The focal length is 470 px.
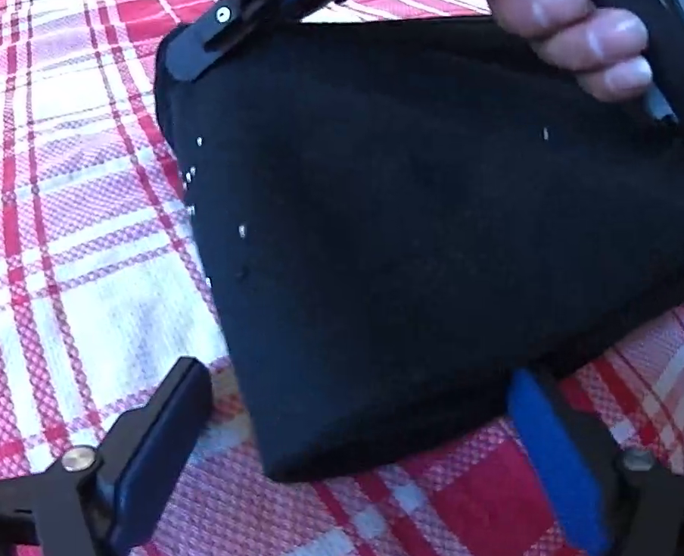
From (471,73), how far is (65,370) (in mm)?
172

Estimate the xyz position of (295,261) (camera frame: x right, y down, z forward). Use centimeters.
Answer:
(-1.3, -0.4, 12.6)

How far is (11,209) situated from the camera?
148mm

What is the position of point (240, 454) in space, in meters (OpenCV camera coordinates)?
(-0.026, 0.046, 0.112)

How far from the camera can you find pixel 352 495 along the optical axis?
0.362 ft

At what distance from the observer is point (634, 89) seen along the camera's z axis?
0.367 ft

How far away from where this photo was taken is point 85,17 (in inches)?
10.15

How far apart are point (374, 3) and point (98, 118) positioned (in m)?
0.215

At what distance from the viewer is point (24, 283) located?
0.128 metres

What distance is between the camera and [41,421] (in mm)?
103

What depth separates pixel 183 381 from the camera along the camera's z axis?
103 mm

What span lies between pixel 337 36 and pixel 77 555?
0.175 meters

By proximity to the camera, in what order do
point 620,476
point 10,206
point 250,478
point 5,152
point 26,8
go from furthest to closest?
point 26,8 → point 5,152 → point 10,206 → point 250,478 → point 620,476

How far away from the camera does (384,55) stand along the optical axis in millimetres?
158

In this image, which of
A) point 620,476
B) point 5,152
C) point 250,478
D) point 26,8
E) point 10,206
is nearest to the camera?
point 620,476

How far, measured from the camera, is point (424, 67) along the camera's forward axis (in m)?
0.159

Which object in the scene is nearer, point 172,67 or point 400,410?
point 400,410

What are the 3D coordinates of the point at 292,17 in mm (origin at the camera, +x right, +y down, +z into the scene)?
(-20, -101, 160)

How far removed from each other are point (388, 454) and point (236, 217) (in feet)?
0.260

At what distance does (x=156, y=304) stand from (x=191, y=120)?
66mm

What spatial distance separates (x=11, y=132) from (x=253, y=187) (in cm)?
15.0

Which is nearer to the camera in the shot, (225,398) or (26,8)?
(225,398)

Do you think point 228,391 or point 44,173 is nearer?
point 228,391
